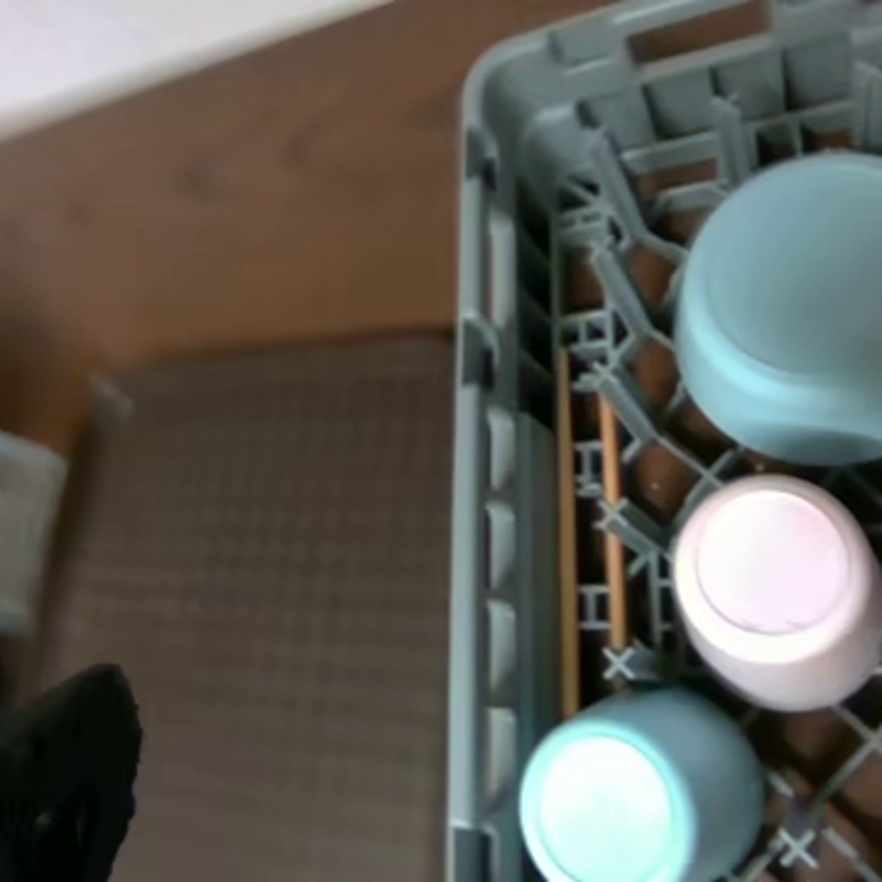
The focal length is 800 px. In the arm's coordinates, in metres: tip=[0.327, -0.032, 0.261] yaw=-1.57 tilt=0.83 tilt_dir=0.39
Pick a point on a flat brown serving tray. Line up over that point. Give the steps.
Flat brown serving tray: pixel (270, 564)
Spot straight below the gripper: (749, 710)
Gap right in the image ~ -0.252 m
Gap up in the image ~ 0.074 m
Image right, in the arm's axes = (cos(yaw), sin(yaw)) = (cos(-1.57), sin(-1.57)) = (0.001, -1.000)
Image up, in the arm's axes = (-sin(yaw), cos(yaw)) = (1.000, 0.001)
Move = gap right * image right + gap up * image up = -0.252 * (0.001, -1.000) + 0.074 * (1.000, 0.001) = (0.074, 0.252) m
Target = tip + move = (0.327, -0.032) + (0.074, 0.252) = (0.401, 0.220) m
Distance to move = sqrt(0.074**2 + 0.252**2) = 0.263 m
Lined up to begin with (within 0.02 m)? 0.263 >= 0.02, so no
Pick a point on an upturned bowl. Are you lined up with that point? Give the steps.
Upturned bowl: pixel (831, 305)
Spot straight below the gripper: (749, 710)
Gap right in the image ~ 0.048 m
Gap up in the image ~ 0.132 m
Image right, in the arm's axes = (cos(yaw), sin(yaw)) = (cos(-1.57), sin(-1.57)) = (0.001, -1.000)
Image up, in the arm's axes = (-sin(yaw), cos(yaw)) = (1.000, 0.001)
Move = gap right * image right + gap up * image up = 0.048 * (0.001, -1.000) + 0.132 * (1.000, 0.001) = (0.132, -0.048) m
Target = tip + move = (0.327, -0.032) + (0.132, -0.048) = (0.459, -0.080) m
Distance to move = sqrt(0.132**2 + (-0.048)**2) = 0.140 m
Lined up (within 0.02 m)? 0.140 >= 0.02, so no
